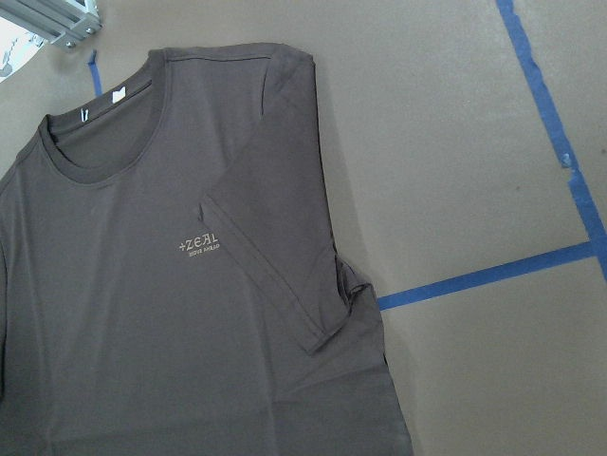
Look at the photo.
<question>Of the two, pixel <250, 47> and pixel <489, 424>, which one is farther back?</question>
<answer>pixel <250, 47></answer>
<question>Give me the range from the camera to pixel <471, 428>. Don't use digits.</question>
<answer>thirty centimetres</answer>
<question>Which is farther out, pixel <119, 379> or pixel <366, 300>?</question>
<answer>pixel <119, 379></answer>
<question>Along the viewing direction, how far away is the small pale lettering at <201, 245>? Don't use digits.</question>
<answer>forty-one centimetres</answer>
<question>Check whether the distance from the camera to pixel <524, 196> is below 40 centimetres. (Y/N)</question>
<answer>Y</answer>
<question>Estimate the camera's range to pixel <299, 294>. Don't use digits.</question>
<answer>thirty-six centimetres</answer>
